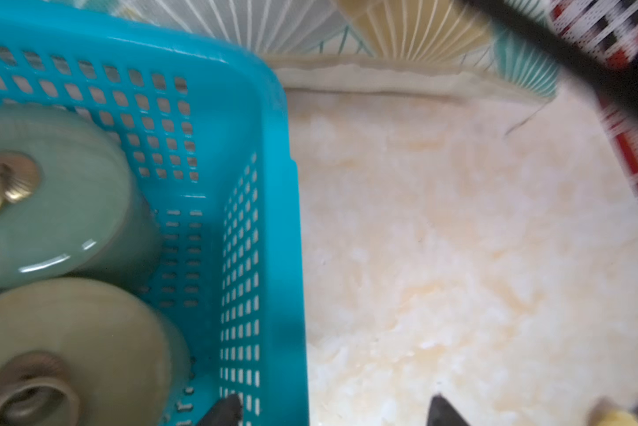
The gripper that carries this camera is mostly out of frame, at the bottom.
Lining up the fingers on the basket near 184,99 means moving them 3.2 in to the left and 3.2 in up.
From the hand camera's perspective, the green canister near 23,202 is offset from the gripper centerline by 1.9 in up.
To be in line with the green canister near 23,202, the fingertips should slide 4.7 in to the left.
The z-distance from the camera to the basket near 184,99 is 6.7 in.
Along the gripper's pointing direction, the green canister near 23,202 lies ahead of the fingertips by 1.9 in.
